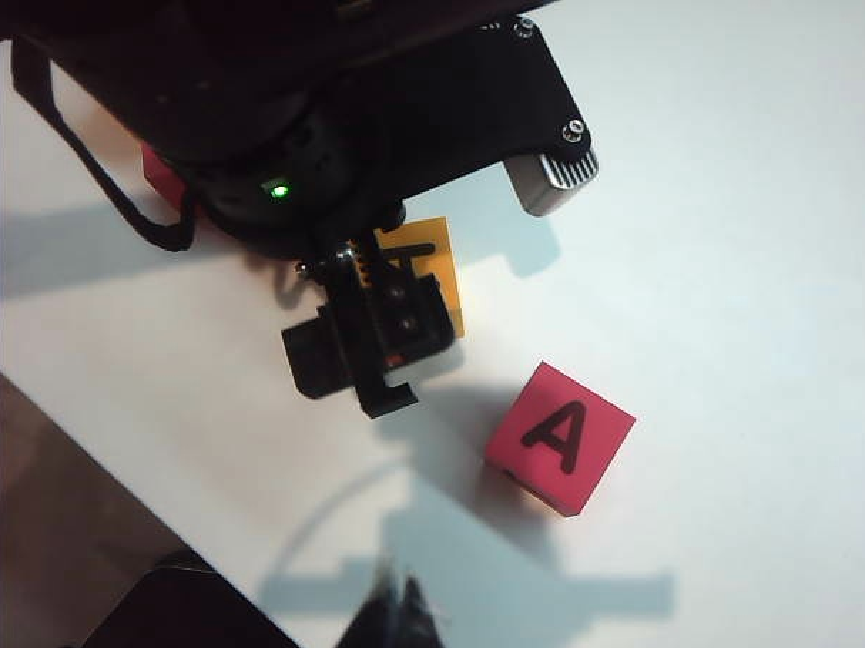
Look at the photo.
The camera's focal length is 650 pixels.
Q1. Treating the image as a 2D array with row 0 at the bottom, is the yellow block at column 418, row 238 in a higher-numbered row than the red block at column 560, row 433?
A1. Yes.

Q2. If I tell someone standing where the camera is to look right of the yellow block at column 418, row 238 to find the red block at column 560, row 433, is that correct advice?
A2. Yes.

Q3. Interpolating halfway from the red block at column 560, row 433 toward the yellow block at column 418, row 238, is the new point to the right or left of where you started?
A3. Left.

